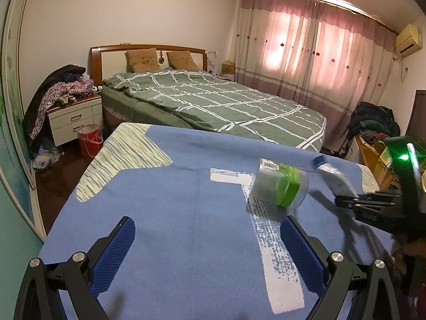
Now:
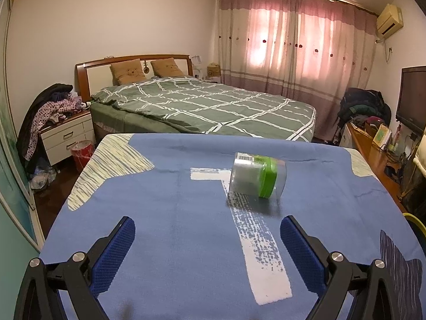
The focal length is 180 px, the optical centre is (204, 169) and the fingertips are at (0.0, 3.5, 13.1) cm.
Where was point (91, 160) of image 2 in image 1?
[104, 148]
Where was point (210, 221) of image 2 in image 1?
[230, 227]
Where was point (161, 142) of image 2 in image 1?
[180, 138]
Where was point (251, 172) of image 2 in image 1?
[272, 180]
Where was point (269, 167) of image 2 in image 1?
[293, 177]
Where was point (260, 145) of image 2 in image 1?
[279, 152]
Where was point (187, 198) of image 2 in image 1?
[207, 200]
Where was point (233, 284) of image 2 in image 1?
[251, 292]
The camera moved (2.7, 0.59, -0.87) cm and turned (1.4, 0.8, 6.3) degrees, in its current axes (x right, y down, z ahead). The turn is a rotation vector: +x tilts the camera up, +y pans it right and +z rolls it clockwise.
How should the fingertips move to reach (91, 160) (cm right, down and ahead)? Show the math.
Match in image 1: (104, 148)
Lens distortion: too large to triangulate
Estimated depth ≈ 27.4 cm
Right of the camera ≈ -20.1 cm
Down from the camera ≈ -1.6 cm
From the fingertips = (right, down, depth) - fingertips = (-20.1, -1.6, 27.4) - (0.0, 3.5, 13.1) = (-20.1, -5.1, 14.3) cm
Would closing now pinch that exact spot? no
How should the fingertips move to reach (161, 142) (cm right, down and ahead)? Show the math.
Match in image 1: (180, 138)
Lens distortion: too large to triangulate
Estimated depth ≈ 32.1 cm
Right of the camera ≈ -8.0 cm
Down from the camera ≈ -4.9 cm
From the fingertips = (right, down, depth) - fingertips = (-8.0, -4.9, 32.1) - (0.0, 3.5, 13.1) = (-8.0, -8.4, 19.0) cm
Would closing now pinch that exact spot? no
